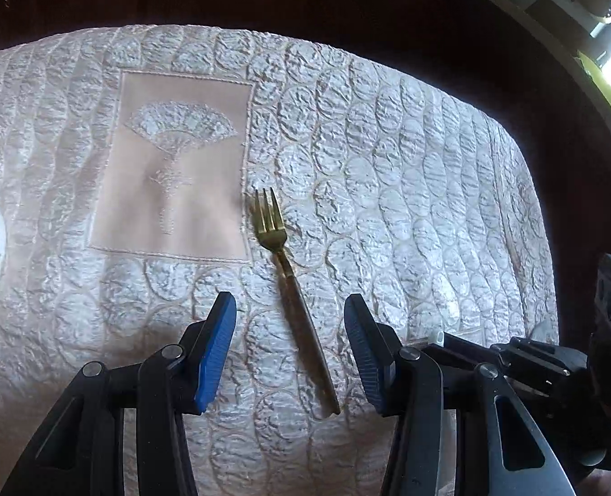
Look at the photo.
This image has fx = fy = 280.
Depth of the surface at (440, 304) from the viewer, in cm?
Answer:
approximately 19.7 centimetres
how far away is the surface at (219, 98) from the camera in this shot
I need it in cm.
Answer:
approximately 17.0 centimetres
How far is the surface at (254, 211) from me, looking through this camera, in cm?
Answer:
approximately 17.2 centimetres
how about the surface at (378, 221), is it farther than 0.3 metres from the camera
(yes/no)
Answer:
no
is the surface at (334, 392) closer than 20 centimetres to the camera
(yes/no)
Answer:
yes
